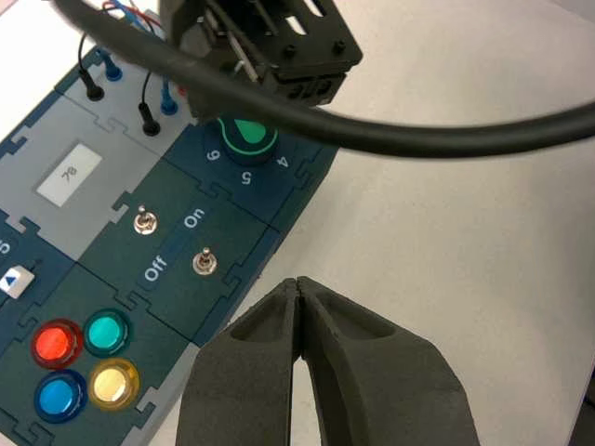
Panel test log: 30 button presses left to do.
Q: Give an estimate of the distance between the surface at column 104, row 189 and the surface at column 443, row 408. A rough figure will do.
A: 0.28m
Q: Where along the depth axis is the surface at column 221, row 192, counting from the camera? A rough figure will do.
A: 0.30m
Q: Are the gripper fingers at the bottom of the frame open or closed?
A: Closed, tips together
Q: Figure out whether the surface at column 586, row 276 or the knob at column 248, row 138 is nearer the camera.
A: the knob at column 248, row 138
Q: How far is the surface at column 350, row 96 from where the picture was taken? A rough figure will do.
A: 0.45m
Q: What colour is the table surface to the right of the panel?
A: Off-white
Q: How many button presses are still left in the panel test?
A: There are 30 button presses left.
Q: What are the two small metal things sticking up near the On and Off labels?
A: They are toggle switches.
